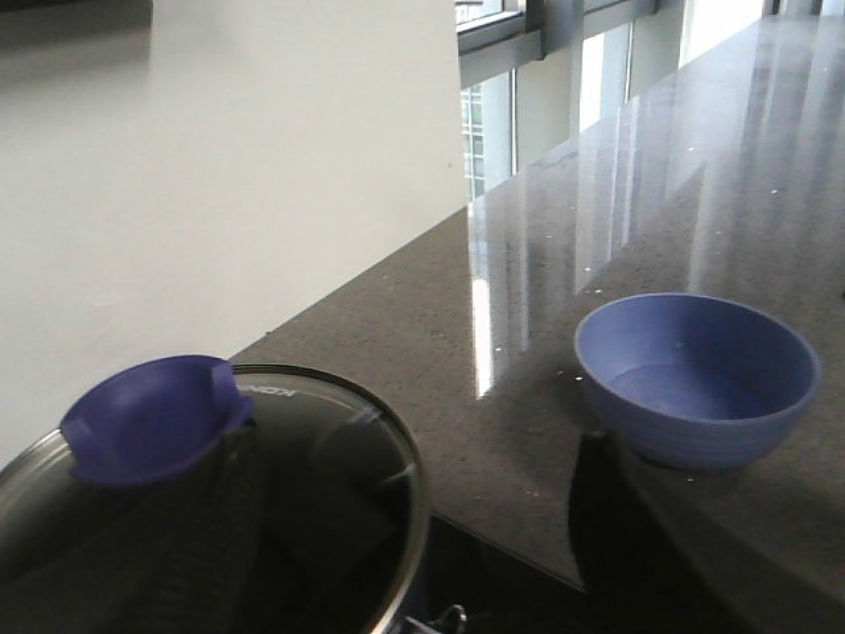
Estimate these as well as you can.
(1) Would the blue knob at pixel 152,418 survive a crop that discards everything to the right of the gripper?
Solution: yes
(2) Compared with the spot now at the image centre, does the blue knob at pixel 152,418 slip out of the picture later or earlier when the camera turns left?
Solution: later
